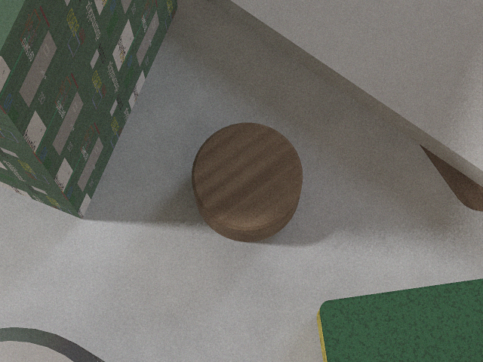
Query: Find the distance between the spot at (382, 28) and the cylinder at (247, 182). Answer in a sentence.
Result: The estimated distance from the cylinder at (247, 182) to the spot at (382, 28) is 0.081 metres.
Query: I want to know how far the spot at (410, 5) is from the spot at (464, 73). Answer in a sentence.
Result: The straight-line distance between the spot at (410, 5) and the spot at (464, 73) is 0.033 metres.
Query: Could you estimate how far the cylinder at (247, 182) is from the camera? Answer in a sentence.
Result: The cylinder at (247, 182) has a depth from the camera of 0.404 metres.
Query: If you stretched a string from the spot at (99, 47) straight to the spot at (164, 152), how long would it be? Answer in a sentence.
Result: From the spot at (99, 47) to the spot at (164, 152) it is 0.085 metres.
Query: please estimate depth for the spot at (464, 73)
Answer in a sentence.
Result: From where the picture was taken, the spot at (464, 73) is about 0.421 metres away.
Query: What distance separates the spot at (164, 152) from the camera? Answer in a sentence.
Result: The picture puts the spot at (164, 152) at a depth of 0.432 metres.
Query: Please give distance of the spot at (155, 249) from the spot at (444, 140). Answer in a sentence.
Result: The spot at (155, 249) and the spot at (444, 140) sit about 0.116 metres from each other.
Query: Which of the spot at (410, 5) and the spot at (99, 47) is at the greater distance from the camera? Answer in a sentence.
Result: Of the spot at (410, 5) and the spot at (99, 47), the camera is farther from the spot at (410, 5).
